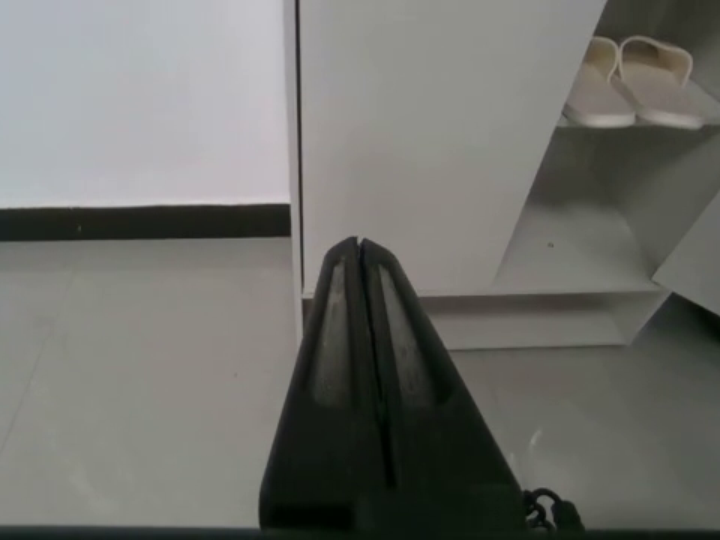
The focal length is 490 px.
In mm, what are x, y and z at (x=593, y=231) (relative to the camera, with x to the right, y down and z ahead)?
(304, -50, 666)

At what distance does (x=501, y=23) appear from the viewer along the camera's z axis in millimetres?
369

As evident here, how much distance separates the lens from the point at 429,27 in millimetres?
363

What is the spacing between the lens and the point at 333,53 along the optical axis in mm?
366

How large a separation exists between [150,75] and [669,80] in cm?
59.7

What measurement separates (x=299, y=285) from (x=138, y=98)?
1.120 feet

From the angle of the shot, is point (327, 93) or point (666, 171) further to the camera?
point (666, 171)

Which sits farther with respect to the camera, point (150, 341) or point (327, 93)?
point (150, 341)

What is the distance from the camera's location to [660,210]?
0.60 metres

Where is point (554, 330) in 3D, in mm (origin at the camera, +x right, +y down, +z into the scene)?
(268, 85, 702)

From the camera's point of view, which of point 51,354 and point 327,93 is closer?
point 327,93

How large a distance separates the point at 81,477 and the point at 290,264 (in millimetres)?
395

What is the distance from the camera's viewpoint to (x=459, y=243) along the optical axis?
52.6 cm

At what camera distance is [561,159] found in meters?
0.76

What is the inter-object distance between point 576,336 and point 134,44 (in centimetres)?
69.5

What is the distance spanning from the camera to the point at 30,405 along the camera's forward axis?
22.34 inches

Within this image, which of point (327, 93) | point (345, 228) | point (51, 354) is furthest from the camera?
point (51, 354)

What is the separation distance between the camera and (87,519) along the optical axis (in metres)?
0.48

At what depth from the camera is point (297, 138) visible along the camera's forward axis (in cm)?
40.9

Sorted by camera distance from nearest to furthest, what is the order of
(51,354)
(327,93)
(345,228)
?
(327,93), (345,228), (51,354)

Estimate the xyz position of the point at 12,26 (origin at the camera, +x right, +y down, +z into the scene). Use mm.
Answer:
(-413, -290, 543)

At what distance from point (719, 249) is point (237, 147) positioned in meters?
0.59

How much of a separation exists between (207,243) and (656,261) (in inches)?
24.28
